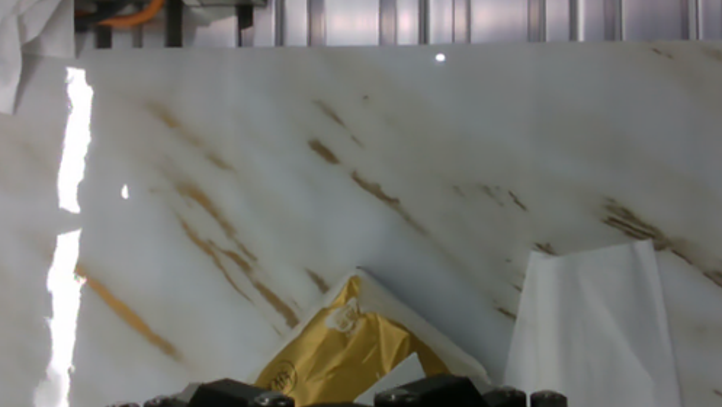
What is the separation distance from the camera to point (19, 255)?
1.179 ft

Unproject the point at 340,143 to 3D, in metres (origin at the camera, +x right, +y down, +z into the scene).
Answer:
(-0.011, -0.033, 0.353)

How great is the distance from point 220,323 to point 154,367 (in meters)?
0.04

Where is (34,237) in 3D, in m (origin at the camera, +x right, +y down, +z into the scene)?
(-0.180, 0.019, 0.359)

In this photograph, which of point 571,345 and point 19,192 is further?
point 19,192

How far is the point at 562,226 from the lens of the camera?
34.6cm

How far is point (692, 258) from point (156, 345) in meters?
0.28

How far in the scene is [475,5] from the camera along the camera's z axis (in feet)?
1.16

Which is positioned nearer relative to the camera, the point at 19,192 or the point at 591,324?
the point at 591,324

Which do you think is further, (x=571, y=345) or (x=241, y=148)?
(x=241, y=148)

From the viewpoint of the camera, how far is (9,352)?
14.10 inches

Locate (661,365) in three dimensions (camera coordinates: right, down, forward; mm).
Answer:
(153, 82, 339)

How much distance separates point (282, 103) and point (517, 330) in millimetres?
173

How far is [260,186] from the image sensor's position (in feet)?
1.16

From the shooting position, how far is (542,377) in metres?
0.34

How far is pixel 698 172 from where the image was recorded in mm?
344

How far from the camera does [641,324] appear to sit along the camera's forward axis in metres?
0.34

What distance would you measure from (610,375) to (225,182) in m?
0.22

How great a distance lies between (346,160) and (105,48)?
14.8cm

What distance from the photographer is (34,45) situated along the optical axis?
35.8cm

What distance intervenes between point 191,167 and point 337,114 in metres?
0.09
